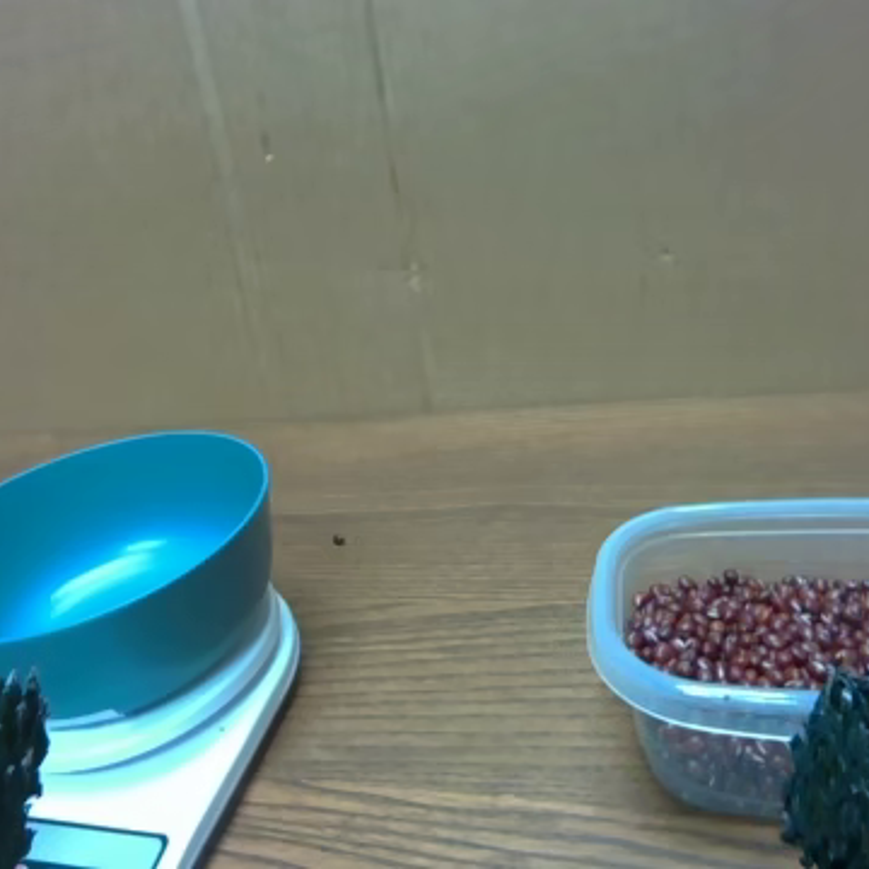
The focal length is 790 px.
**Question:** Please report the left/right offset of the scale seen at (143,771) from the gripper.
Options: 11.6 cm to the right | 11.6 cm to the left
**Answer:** 11.6 cm to the left

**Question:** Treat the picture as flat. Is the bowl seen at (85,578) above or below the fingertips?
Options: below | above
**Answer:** above

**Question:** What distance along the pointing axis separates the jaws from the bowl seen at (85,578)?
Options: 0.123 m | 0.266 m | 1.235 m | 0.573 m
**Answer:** 0.266 m

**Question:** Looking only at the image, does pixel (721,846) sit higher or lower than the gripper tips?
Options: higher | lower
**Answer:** lower

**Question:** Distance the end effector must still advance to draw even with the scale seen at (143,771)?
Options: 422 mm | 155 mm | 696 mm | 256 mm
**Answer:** 155 mm

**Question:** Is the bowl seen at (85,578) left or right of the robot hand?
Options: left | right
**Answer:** left

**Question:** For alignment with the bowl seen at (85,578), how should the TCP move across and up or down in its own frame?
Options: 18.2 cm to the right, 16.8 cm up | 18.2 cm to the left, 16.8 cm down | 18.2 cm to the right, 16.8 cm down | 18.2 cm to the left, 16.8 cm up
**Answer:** 18.2 cm to the left, 16.8 cm down

